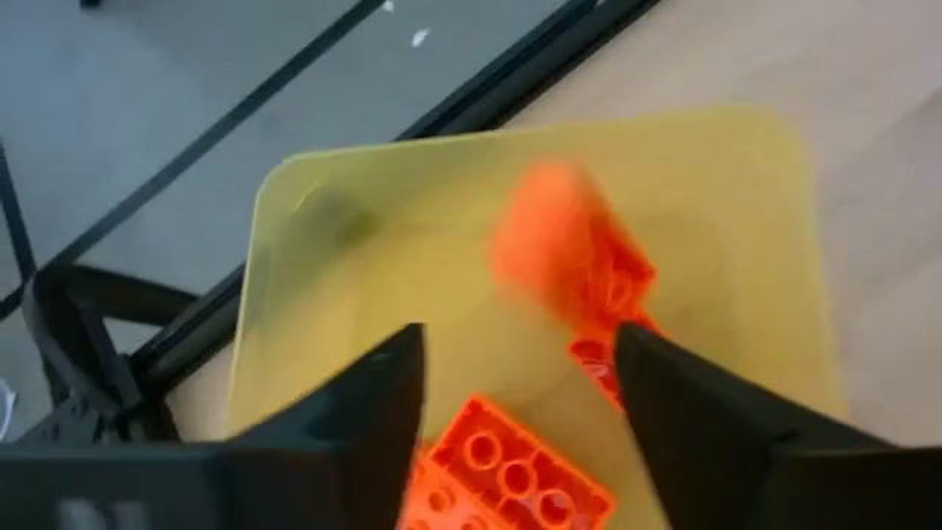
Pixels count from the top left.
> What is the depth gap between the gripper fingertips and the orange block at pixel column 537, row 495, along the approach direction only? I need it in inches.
1.0 in
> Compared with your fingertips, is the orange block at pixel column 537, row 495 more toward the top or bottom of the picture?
bottom
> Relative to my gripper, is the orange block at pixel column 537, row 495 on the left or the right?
right
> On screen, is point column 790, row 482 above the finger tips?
no
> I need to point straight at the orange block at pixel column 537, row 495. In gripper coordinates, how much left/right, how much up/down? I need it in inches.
0.4 in to the right, 2.7 in down
